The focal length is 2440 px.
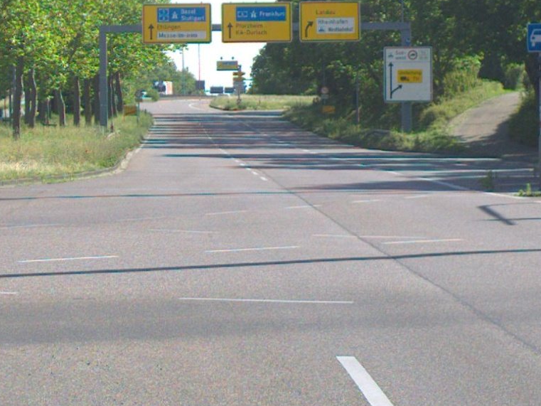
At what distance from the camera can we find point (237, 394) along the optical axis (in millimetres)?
13621

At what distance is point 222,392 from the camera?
1386cm

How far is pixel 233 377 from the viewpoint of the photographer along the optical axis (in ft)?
47.3

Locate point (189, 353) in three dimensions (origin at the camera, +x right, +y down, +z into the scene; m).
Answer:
(-0.53, 0.98, 15.96)

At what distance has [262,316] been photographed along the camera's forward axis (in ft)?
61.7

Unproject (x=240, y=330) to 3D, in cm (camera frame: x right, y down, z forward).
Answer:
(-21, 91, 1752)

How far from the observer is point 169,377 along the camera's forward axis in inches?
567

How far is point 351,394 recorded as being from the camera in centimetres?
1370

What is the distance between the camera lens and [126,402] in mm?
13234

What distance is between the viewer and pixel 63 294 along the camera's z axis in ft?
67.4

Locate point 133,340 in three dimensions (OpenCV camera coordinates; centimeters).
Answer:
(-94, 94, 1668)

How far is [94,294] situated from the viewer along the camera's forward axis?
811 inches
